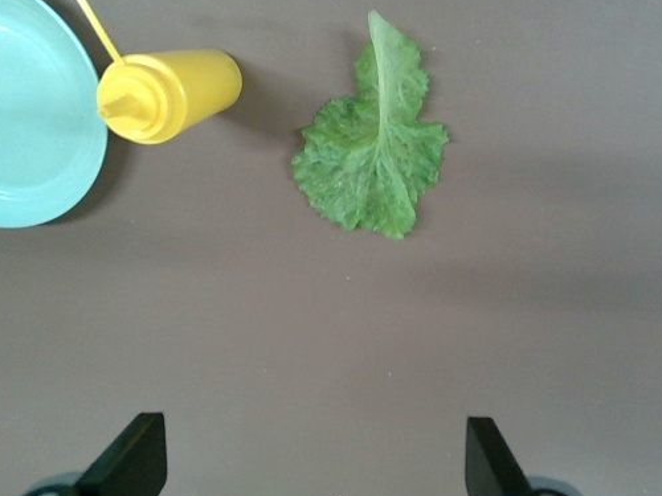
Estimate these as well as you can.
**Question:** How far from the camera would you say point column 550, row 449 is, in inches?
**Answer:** 20.4 in

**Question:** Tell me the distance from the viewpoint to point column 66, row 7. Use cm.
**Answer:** 39.3 cm

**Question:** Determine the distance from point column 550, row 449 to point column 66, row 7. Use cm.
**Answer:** 59.2 cm

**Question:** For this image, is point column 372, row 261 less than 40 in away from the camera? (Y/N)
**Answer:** Y

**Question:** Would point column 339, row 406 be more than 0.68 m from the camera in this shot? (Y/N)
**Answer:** N

